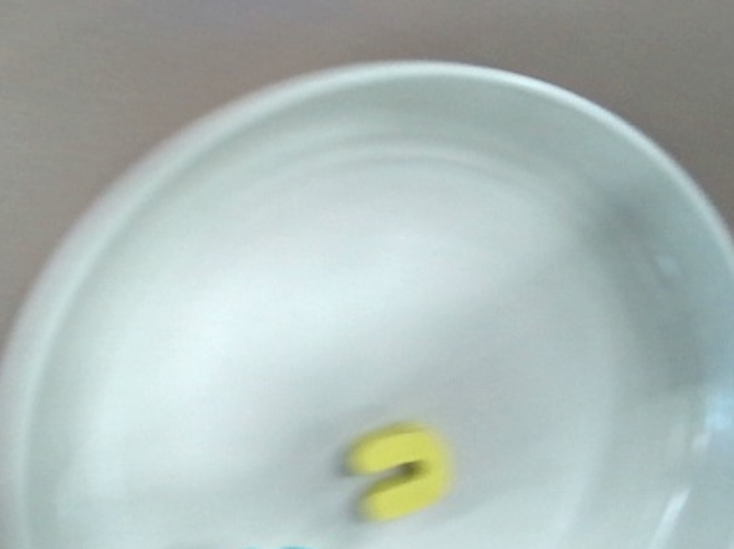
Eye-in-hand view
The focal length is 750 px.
What's the z-distance of the surface at x=262, y=112 from the camera, in mm?

The camera is 164 millimetres from the surface at x=262, y=112.

How far away from the viewer does the surface at x=185, y=293 sit, in mm?

Looks like 181 millimetres.

Is the surface at x=646, y=405 less than 270 millimetres out from the lens? (Y/N)

Y

How much distance separates the camera from the surface at x=569, y=130, in mm?

Its depth is about 183 millimetres.

Quick one: depth of the surface at x=353, y=320, in mm?

It's 194 millimetres away.

Tell me if the surface at x=471, y=499 is nearer to the camera than 380 millimetres. (Y/N)

Y

Between the surface at x=262, y=112 and the surface at x=569, y=130, what's the distance, in mm?

Just about 73 millimetres.

How much distance separates the camera from the surface at x=203, y=501, in mm?

Roughly 191 millimetres from the viewpoint.

